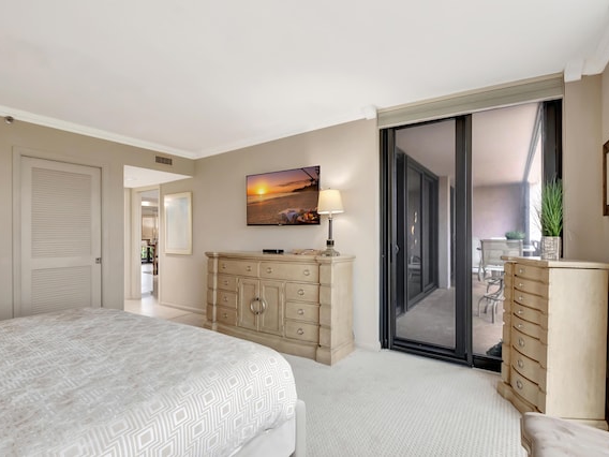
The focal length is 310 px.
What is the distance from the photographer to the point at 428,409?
2199mm

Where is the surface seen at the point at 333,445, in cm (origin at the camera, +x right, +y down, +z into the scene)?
(17, 127, 184)

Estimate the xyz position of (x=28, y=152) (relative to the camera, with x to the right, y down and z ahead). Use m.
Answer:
(-2.99, -0.82, 3.50)

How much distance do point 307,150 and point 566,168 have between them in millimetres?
2525

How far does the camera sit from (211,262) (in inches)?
160

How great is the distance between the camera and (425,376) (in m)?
2.72

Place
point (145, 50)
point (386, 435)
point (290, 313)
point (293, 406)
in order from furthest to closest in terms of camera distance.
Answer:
point (290, 313) → point (145, 50) → point (386, 435) → point (293, 406)

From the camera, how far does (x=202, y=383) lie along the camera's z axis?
125 cm

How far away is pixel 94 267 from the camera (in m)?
4.02

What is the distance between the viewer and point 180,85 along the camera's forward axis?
2.81 meters

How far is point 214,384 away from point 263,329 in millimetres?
2306

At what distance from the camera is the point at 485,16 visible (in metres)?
1.89

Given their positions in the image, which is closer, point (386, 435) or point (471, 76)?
point (386, 435)

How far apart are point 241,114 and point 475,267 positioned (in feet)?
9.54

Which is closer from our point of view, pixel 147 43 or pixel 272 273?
pixel 147 43

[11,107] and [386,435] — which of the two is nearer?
[386,435]

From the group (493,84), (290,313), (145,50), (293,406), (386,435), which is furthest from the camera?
(290,313)

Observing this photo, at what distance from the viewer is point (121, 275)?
4.22 metres

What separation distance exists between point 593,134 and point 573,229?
28.7 inches

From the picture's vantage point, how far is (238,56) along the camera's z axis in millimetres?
2343

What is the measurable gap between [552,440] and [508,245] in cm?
227

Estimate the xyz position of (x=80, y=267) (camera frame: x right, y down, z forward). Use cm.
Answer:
(-272, 48, 391)

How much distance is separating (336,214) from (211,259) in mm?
1716
